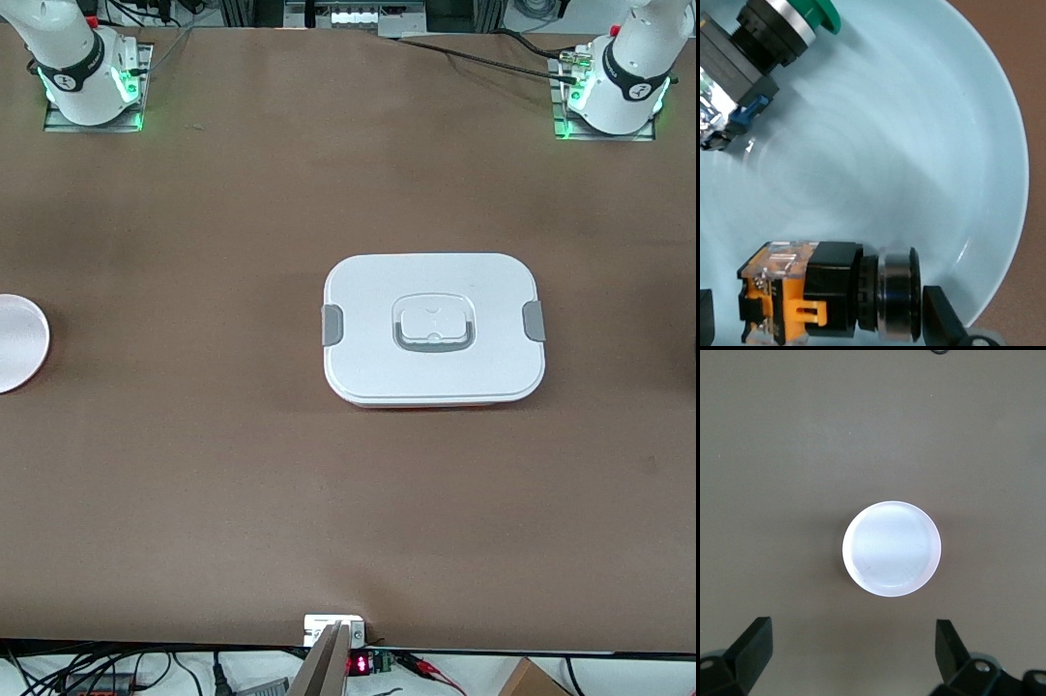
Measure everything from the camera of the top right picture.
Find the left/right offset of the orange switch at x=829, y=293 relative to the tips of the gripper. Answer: Right by 0.006 m
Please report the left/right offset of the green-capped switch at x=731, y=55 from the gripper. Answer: Left by 0.033 m
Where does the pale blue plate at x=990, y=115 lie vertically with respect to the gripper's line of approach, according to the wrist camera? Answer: Up by 0.081 m
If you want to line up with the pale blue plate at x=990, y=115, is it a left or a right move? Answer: Right
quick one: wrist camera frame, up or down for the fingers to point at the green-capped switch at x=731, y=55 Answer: Up
